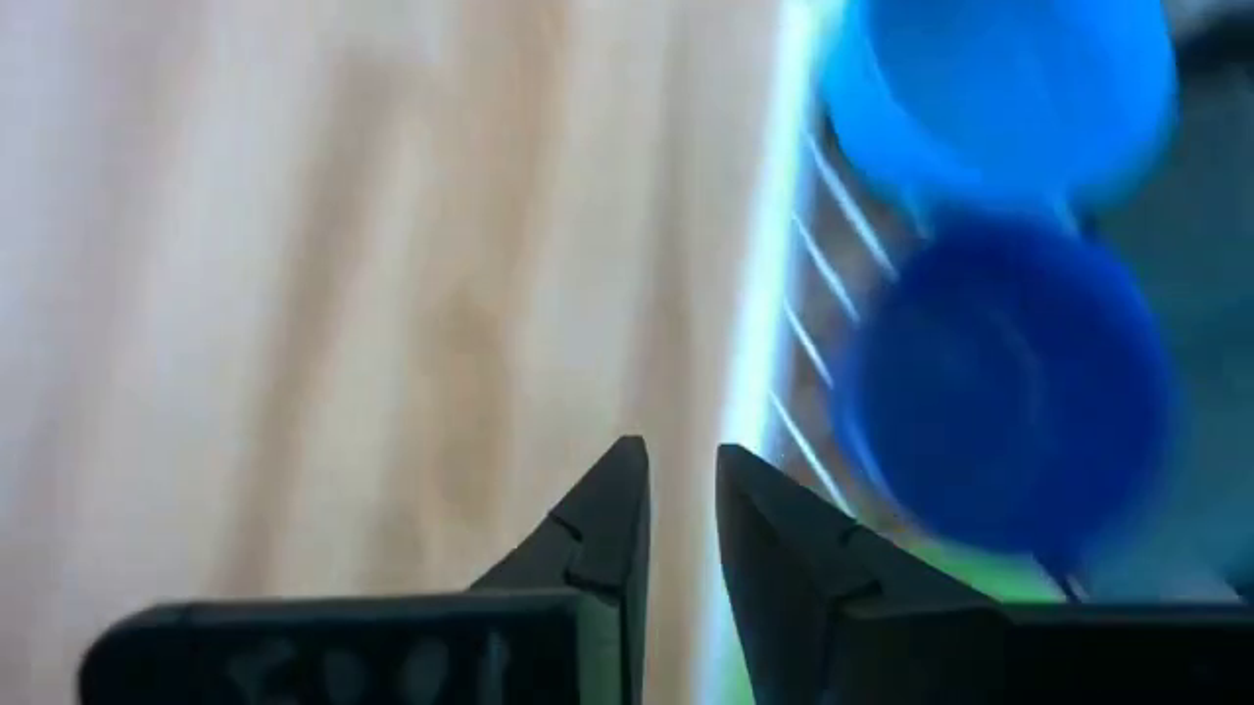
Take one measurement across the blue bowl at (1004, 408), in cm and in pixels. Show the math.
Actual size ≈ 11.6 cm
Edge pixels: (913, 518), (1117, 262)
Apparent size = √((1117 - 913)² + (518 - 262)²) = 327 px
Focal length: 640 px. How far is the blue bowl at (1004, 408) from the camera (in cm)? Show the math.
Distance = focal length × actual size / apparent size = 640 × 11.6 / 327 = 22.7 cm
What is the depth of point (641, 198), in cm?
25.2
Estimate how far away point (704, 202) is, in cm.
25.6
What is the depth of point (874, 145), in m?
0.226
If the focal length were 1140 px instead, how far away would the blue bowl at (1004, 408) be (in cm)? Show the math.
Distance = focal length × actual size / apparent size = 1140 × 11.6 / 327 = 40.4 cm
